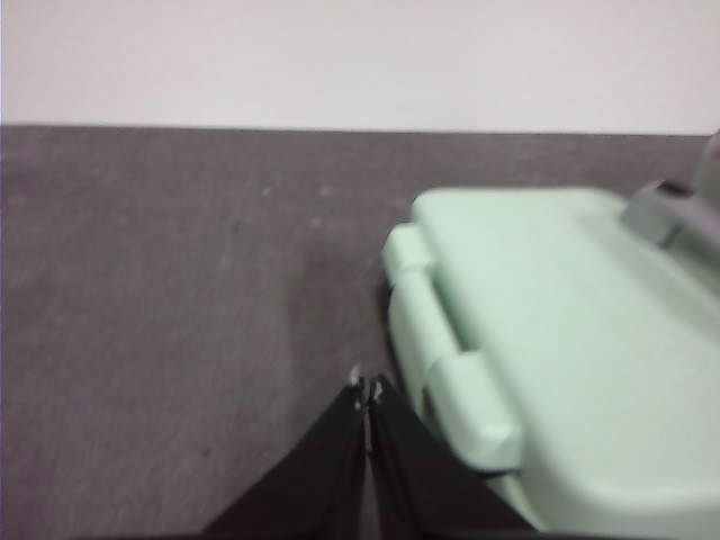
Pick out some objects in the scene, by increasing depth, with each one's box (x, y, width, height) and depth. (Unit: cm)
1. light green plastic case: [384, 189, 336, 350], 24.1 cm
2. gray plastic object: [622, 132, 98, 118], 30.9 cm

